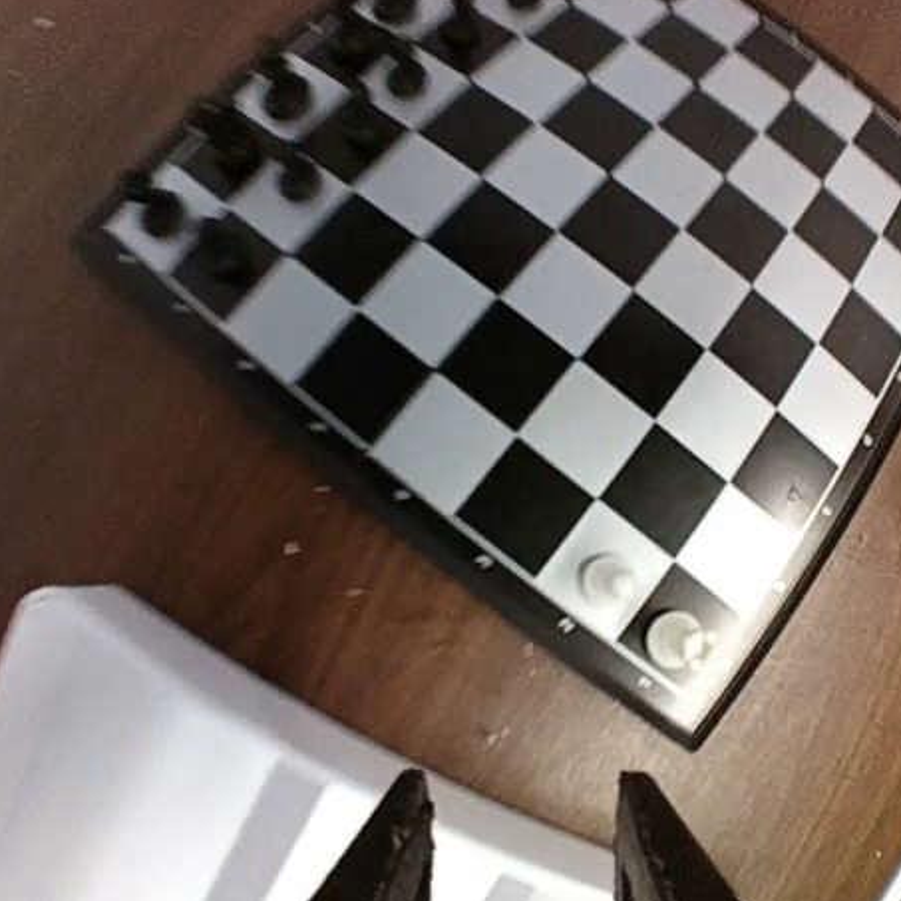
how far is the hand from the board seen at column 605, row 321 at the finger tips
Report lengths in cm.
15.6
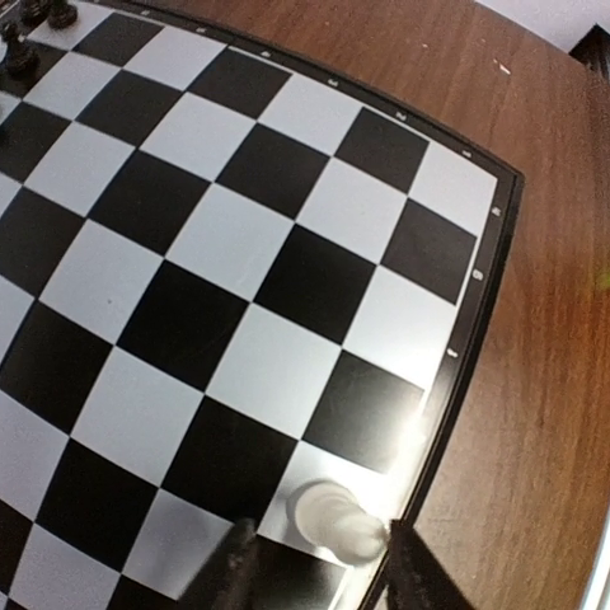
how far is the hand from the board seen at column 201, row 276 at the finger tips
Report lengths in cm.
8.4
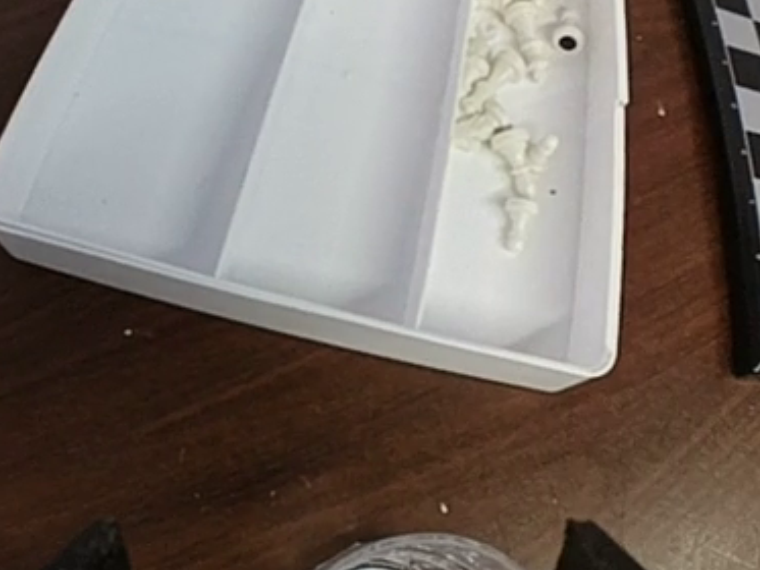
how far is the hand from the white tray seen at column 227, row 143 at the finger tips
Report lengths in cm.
24.6
